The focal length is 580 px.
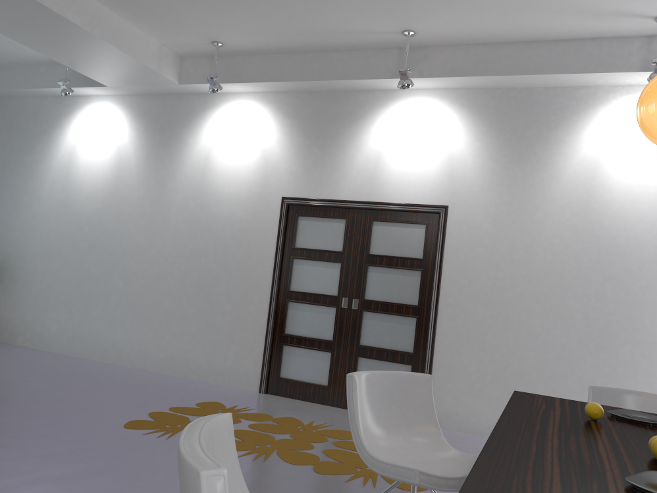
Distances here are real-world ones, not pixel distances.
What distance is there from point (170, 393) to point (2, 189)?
4123 millimetres

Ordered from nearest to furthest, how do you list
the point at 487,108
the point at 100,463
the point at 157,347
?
the point at 100,463, the point at 487,108, the point at 157,347

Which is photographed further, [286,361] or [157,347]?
[157,347]

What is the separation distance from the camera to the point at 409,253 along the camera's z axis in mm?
5656

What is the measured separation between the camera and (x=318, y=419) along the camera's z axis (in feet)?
17.0

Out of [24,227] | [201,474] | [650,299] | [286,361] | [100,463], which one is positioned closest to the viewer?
[201,474]

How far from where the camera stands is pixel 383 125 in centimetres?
585

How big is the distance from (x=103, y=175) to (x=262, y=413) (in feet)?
12.2

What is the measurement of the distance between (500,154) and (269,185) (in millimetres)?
2392

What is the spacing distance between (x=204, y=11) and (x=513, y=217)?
335cm

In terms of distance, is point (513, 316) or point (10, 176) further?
point (10, 176)

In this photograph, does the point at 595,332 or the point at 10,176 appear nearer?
the point at 595,332

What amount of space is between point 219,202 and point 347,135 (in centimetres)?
162

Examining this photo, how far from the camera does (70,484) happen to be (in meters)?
3.09

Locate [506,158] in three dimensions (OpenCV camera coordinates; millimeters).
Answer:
(1641, -813, 5372)

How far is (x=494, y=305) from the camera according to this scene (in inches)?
208

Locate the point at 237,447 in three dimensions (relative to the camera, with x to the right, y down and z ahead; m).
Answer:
(-0.63, 1.40, 4.07)

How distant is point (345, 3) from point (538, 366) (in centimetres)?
350

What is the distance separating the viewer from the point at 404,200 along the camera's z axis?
569 cm

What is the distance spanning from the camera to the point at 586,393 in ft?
16.2

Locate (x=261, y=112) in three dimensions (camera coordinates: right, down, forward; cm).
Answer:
(-74, -146, 638)

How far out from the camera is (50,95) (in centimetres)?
751

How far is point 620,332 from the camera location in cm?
489
